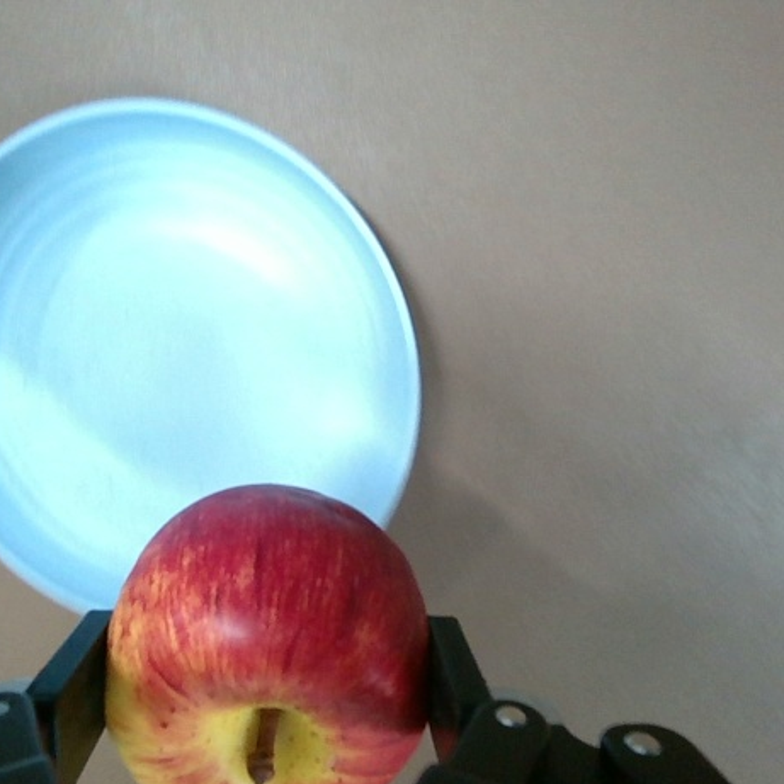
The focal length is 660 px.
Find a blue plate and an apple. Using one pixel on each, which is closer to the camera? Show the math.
Blue plate: pixel (159, 318), depth ≈ 25.4 cm
Apple: pixel (267, 633), depth ≈ 12.5 cm
Depths: 12.5 < 25.4
Answer: apple
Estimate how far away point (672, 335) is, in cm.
23.3
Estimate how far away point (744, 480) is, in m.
0.240
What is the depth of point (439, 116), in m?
0.228
